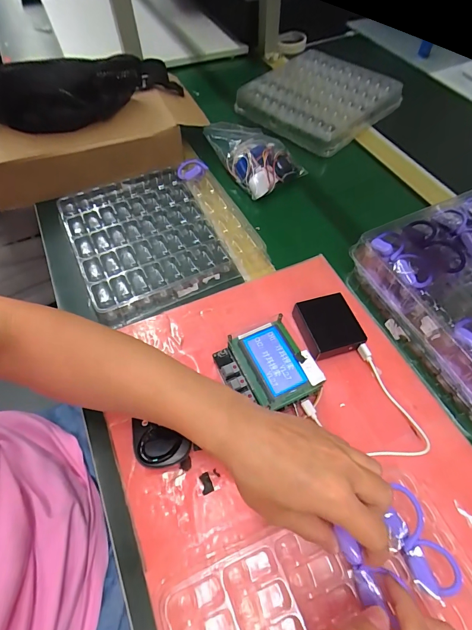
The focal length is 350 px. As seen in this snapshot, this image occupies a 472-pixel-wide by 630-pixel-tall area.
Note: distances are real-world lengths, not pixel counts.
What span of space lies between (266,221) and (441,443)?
438mm

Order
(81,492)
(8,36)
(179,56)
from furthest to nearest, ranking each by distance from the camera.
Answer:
(8,36), (179,56), (81,492)

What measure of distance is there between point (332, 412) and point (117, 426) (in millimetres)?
241

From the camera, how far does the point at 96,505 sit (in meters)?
0.456

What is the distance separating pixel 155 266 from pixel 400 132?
768mm

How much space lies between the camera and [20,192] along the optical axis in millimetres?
546

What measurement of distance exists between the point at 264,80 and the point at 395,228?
483 millimetres

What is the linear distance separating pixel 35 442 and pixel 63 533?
0.450ft

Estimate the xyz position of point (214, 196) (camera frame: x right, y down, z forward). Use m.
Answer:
(-0.036, -0.194, 0.569)

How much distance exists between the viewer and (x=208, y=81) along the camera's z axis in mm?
892

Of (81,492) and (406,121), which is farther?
(406,121)

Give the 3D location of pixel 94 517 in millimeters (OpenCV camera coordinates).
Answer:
(-179, 254, 437)

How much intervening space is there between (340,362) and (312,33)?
84.6 centimetres

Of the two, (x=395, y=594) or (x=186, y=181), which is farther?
(x=186, y=181)

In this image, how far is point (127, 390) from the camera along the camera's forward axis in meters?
0.286

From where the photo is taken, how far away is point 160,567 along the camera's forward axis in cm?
31.3

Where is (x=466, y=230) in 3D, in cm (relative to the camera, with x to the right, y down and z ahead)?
(28.6, -10.5, 42.9)

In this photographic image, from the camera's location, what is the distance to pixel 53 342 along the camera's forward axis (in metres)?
0.292

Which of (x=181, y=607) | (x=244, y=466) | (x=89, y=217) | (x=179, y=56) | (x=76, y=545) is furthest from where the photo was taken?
(x=179, y=56)

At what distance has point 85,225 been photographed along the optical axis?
1.776ft

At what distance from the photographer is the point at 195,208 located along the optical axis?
0.571m

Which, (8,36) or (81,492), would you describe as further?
(8,36)

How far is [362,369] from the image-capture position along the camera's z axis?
16.38 inches
